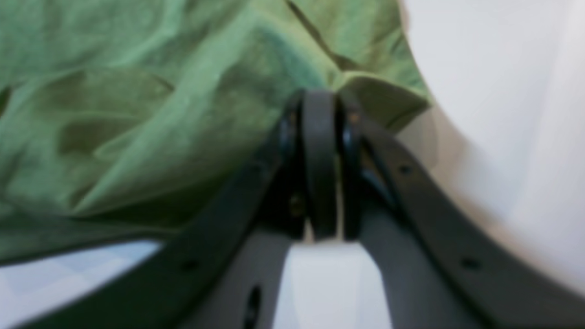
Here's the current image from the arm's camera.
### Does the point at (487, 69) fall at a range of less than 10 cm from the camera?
No.

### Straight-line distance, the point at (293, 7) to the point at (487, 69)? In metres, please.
0.113 m.

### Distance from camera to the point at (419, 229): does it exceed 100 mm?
No.

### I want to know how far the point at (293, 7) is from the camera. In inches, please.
7.3 in.

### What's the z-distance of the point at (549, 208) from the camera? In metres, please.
0.176 m.

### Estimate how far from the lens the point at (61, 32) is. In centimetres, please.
19.1 cm.

